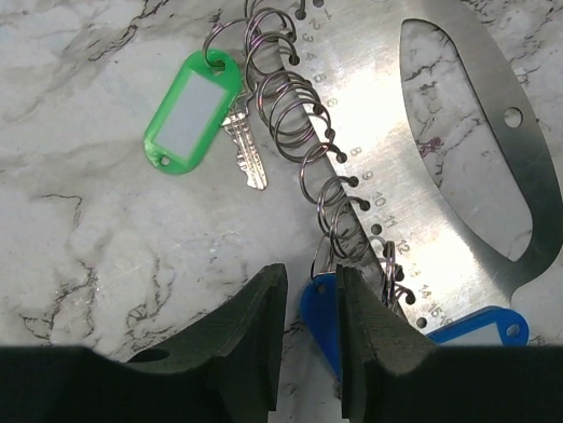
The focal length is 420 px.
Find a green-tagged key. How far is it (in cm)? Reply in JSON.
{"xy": [182, 128], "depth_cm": 15.6}
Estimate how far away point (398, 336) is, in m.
0.085
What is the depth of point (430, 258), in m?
0.166
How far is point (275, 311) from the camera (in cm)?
12.8
